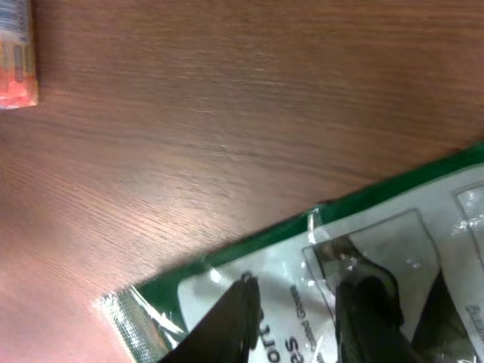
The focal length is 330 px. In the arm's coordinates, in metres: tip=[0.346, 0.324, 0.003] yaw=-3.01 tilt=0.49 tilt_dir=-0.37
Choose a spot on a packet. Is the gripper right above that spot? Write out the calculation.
Packet: at (480, 233)
Going straight down, the gripper lands at: (300, 287)
Gap right in the image ≈ 0.046 m
Gap up in the image ≈ 0.025 m
Image right, in the arm's axes = (cos(yaw), sin(yaw)) = (cos(-3.01), sin(-3.01)) = (-0.991, -0.131)
Image up, in the arm's axes = (-sin(yaw), cos(yaw)) = (0.131, -0.991)
Move = gap right × image right + gap up × image up = 0.046 × (-0.991, -0.131) + 0.025 × (0.131, -0.991) = (-0.042, -0.031) m
Goal = tip + move = (0.346, 0.324) + (-0.042, -0.031) = (0.304, 0.293) m
Distance to move = √((-0.042)² + (-0.031)²) = 0.052 m
Lined up (within 0.02 m)? 0.052 ≥ 0.02, so no
